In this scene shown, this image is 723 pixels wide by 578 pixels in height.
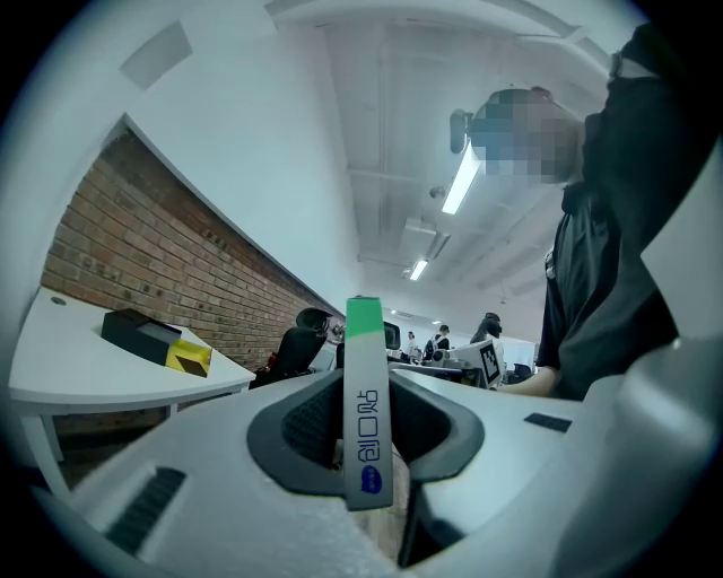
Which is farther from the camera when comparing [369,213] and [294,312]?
[369,213]

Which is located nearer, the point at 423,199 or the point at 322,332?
the point at 322,332

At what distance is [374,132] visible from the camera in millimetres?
1635

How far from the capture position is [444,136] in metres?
1.449

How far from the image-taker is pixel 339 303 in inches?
141.07

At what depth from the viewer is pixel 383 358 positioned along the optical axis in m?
0.096

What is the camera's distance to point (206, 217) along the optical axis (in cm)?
75.5

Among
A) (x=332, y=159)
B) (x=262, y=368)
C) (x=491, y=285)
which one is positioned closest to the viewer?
(x=262, y=368)

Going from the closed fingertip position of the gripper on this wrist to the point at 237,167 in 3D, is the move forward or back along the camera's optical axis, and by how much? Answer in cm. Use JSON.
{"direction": "forward", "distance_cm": 61.0}

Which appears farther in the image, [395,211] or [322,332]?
[395,211]

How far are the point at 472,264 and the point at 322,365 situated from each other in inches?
152.69

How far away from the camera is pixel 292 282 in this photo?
189.8cm

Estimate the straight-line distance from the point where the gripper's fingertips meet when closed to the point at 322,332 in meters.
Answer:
1.163

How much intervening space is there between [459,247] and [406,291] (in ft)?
6.995

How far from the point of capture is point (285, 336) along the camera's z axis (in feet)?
3.054

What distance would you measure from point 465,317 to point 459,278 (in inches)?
46.65

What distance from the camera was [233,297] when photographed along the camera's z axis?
3.624ft

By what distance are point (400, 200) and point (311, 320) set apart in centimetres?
240.7

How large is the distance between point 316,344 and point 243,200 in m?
1.088

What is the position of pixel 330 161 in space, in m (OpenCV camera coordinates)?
(-0.349, -1.426, 1.716)

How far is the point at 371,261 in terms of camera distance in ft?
15.176

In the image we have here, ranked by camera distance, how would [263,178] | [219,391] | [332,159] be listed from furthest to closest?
1. [332,159]
2. [263,178]
3. [219,391]

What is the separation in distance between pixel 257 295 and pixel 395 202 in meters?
2.480

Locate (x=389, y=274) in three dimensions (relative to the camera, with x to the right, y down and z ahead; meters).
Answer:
(0.857, -0.301, 5.079)

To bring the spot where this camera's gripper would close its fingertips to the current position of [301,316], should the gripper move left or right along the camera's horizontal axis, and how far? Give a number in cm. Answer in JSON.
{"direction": "left", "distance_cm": 39.3}

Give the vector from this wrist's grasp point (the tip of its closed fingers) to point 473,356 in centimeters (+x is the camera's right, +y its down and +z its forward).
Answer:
(14.7, 4.4, 8.9)

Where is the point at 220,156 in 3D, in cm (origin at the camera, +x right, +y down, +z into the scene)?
(-70.6, -65.1, 59.3)
